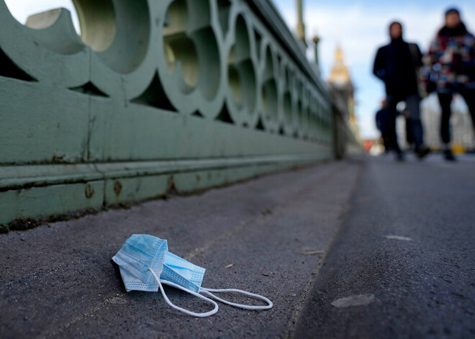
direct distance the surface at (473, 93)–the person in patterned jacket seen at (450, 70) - 0.38 m.
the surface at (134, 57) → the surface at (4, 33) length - 0.73 m.
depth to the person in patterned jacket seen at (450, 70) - 4.97 m.
